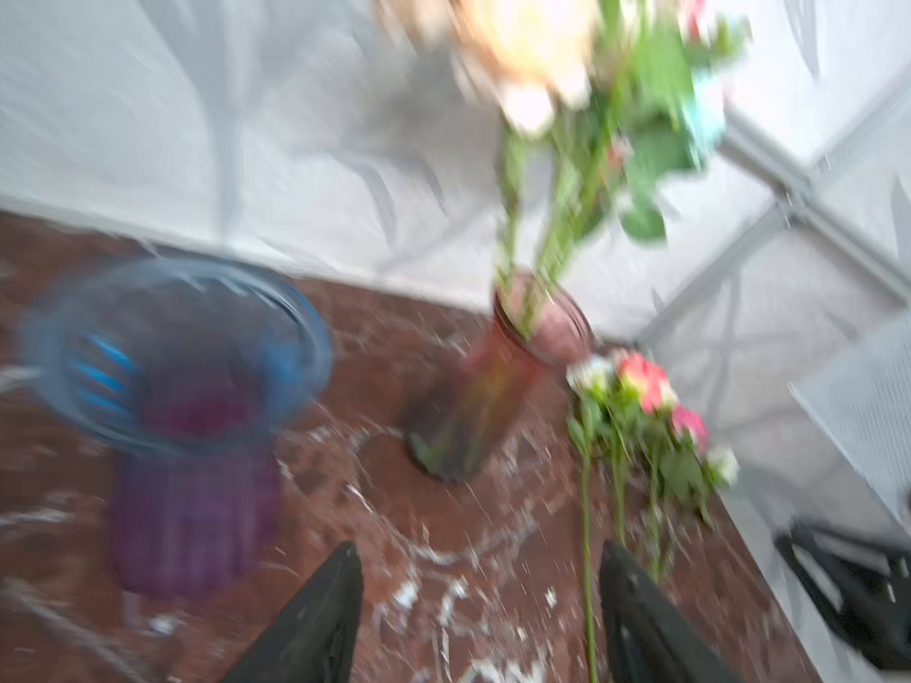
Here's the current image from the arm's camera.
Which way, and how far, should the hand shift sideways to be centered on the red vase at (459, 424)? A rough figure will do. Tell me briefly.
About 2 centimeters to the left, I think.
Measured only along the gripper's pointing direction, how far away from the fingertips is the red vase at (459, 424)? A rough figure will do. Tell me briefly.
Estimated 25 centimeters.
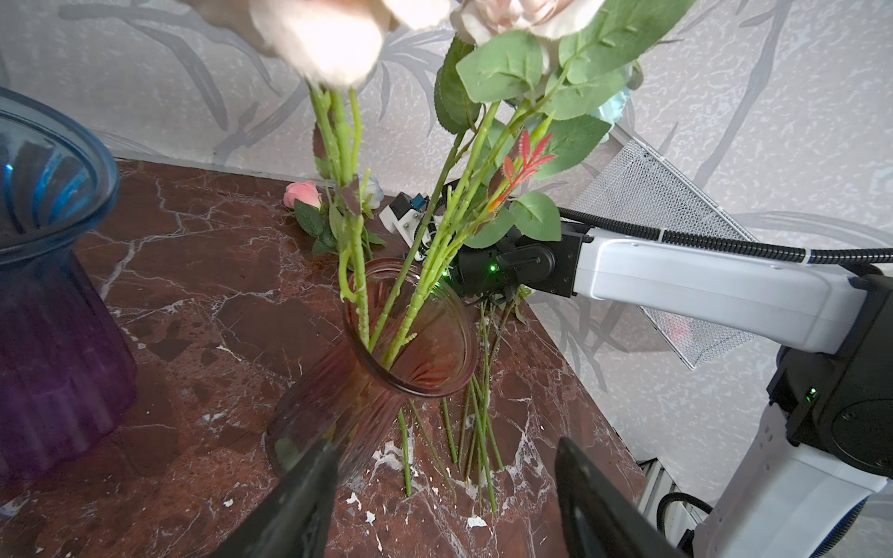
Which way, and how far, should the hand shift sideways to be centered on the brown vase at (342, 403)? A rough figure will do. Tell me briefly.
About 7 centimeters to the left, I think.
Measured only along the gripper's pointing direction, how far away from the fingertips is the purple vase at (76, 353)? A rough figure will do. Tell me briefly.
Estimated 8 centimeters.
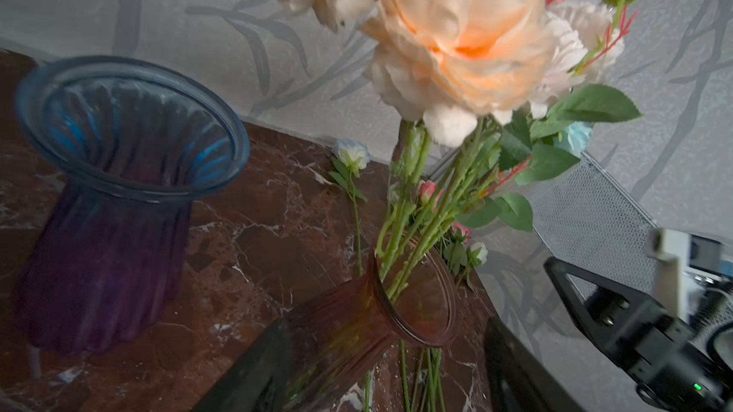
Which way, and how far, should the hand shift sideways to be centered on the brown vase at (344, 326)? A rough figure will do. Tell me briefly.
About 4 centimeters to the left, I think.
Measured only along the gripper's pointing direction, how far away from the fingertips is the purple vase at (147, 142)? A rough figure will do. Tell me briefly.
Estimated 12 centimeters.
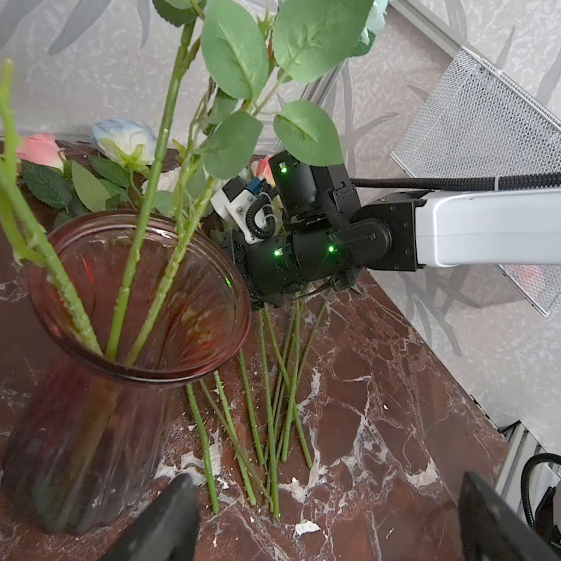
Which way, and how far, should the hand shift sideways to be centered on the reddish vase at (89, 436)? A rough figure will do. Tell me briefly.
About 13 centimeters to the left, I think.
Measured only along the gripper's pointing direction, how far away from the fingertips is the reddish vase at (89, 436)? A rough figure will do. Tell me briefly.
Estimated 9 centimeters.
